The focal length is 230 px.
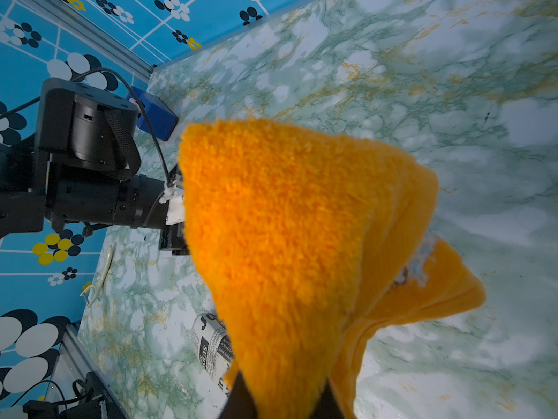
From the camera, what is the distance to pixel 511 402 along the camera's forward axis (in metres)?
0.185

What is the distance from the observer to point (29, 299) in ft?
1.813

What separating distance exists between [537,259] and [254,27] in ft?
1.653

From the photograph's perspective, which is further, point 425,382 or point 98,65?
point 98,65

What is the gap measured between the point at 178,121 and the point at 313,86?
0.340 metres

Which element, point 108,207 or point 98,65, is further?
point 98,65

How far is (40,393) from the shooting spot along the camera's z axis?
597mm

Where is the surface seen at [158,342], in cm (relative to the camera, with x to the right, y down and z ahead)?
(-21.0, 21.6, 40.2)

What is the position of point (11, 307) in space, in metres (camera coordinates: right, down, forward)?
(-0.632, 0.215, 0.530)

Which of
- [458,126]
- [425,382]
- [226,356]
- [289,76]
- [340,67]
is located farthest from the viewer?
[289,76]

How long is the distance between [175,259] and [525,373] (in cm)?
44.5

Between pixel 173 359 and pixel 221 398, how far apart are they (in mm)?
111

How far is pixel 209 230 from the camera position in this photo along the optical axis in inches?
2.36

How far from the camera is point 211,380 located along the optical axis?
1.067 feet

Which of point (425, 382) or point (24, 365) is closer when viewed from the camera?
point (425, 382)

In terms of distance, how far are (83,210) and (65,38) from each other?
0.613m

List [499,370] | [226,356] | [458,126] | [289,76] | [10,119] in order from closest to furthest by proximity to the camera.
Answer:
[499,370] < [458,126] < [226,356] < [289,76] < [10,119]

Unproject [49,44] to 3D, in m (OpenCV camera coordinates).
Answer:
(-0.551, -0.367, 0.532)

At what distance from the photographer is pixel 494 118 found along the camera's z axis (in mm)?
222

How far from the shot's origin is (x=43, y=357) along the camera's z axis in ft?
1.939

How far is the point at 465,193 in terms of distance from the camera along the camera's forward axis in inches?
8.74

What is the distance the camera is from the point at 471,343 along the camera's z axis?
0.201 meters

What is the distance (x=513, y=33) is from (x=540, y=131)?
0.317 ft
